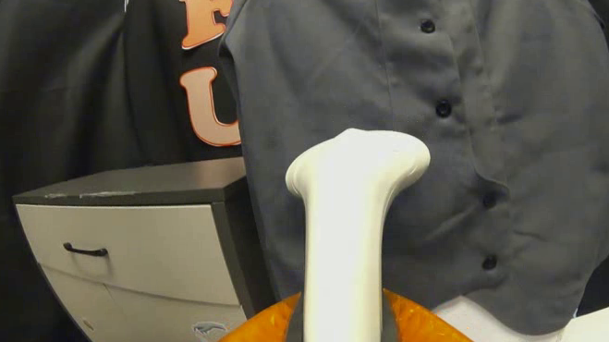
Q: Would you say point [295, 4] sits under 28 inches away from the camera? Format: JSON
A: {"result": true}
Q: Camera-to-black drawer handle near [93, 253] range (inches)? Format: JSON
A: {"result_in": 15}
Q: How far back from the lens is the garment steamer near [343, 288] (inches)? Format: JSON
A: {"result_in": 4}
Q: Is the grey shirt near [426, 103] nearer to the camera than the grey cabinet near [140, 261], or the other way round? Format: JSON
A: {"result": "grey shirt"}
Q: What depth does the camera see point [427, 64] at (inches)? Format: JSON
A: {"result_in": 10}
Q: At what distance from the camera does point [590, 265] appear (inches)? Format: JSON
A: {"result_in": 9}
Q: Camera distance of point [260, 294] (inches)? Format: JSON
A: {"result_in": 14}
